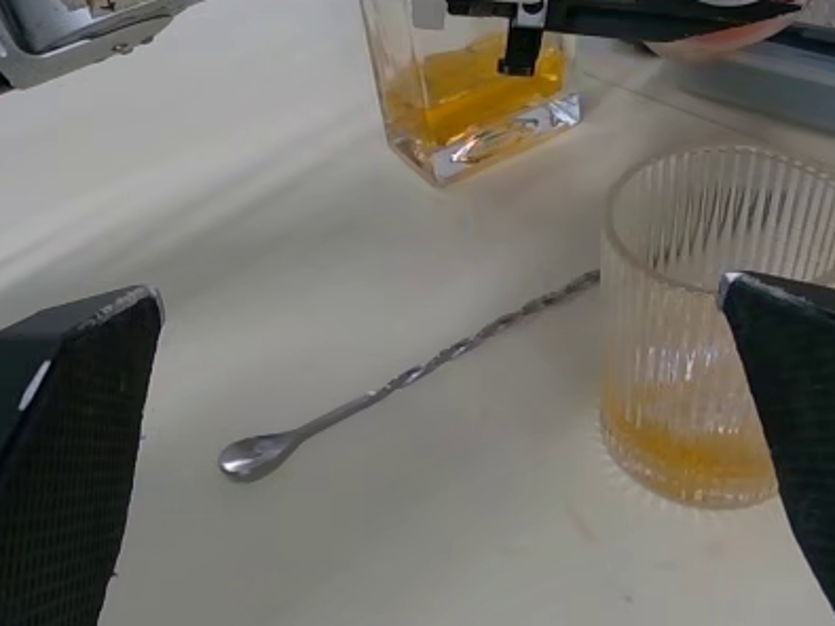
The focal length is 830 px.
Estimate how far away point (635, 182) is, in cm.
23.5
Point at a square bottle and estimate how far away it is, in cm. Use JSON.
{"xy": [470, 98], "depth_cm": 38.8}
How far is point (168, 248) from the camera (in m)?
0.400
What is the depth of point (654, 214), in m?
0.246
